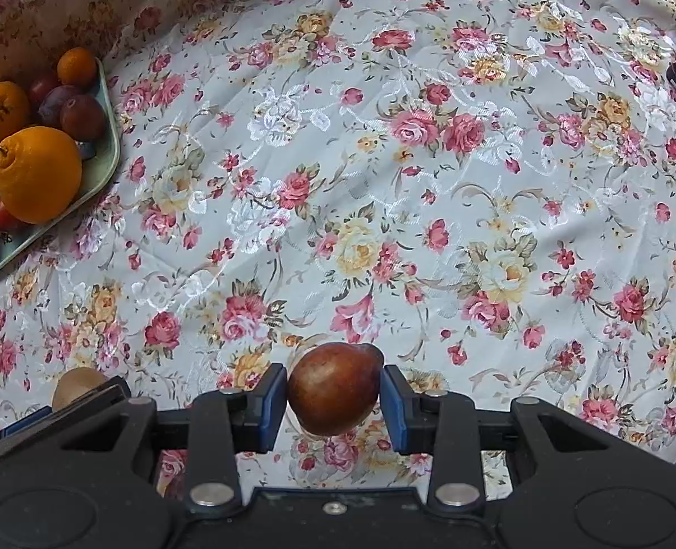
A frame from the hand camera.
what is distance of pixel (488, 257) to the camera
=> 22.0 cm, roughly.
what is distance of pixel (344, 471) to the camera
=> 20.8 cm, roughly.
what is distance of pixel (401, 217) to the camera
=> 23.0 cm, roughly.
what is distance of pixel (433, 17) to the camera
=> 25.6 cm, roughly.
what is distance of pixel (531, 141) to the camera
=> 22.8 cm, roughly.
